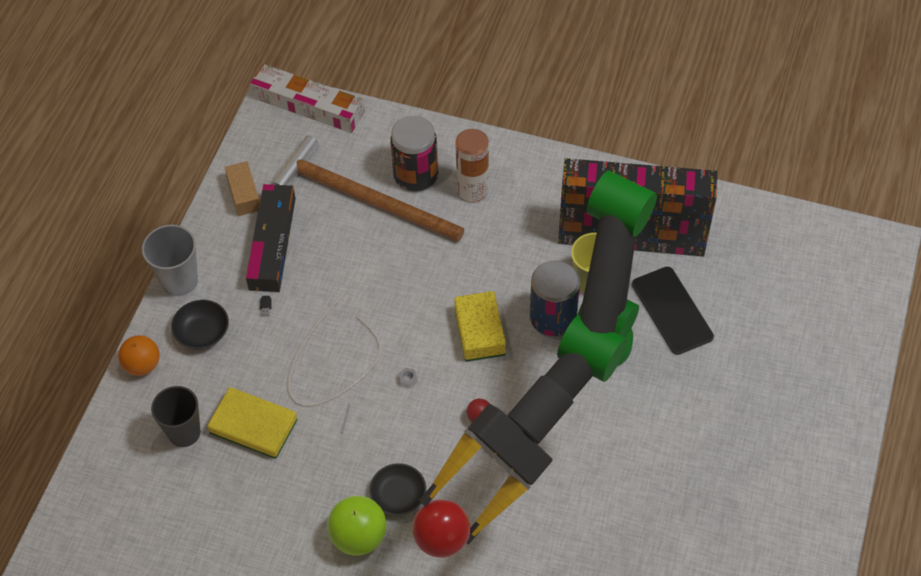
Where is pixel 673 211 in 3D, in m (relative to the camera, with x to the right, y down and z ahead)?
(0.328, -0.118, 2.350)

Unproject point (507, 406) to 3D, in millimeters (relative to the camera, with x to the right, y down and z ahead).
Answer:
(71, 179, 2305)

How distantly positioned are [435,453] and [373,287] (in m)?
0.311

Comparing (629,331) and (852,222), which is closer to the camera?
(629,331)

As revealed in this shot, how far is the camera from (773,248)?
2452 millimetres

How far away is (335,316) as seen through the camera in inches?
94.35

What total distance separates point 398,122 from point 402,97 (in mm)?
1172

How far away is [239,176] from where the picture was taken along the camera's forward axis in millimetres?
2505

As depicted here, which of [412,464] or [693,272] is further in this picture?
[693,272]

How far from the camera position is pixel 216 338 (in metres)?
2.368

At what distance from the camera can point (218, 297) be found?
7.939 ft

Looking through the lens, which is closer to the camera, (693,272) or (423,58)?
(693,272)

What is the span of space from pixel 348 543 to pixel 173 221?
148.1 cm

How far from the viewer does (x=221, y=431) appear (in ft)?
7.430

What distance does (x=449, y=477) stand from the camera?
1979 millimetres

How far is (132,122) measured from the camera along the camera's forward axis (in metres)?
3.587

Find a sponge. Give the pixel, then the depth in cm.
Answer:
[480,326], 233.7 cm

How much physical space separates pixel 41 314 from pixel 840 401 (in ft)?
5.889

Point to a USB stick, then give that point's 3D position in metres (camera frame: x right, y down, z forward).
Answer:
(265, 305), at (-0.307, 0.028, 2.399)
